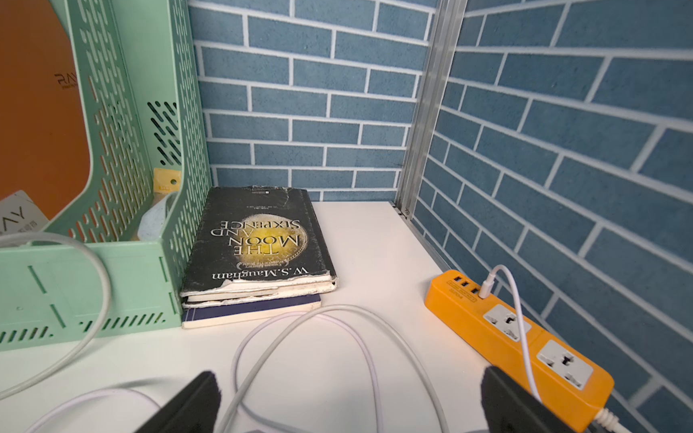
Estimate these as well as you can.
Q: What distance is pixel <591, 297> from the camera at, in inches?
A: 10.6
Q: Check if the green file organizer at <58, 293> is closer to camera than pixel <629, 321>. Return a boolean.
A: True
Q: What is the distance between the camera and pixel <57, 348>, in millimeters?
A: 222
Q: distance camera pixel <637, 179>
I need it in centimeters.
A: 23.6
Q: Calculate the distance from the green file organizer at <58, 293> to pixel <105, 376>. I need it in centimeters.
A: 7.1
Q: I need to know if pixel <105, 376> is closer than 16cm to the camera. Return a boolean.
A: False
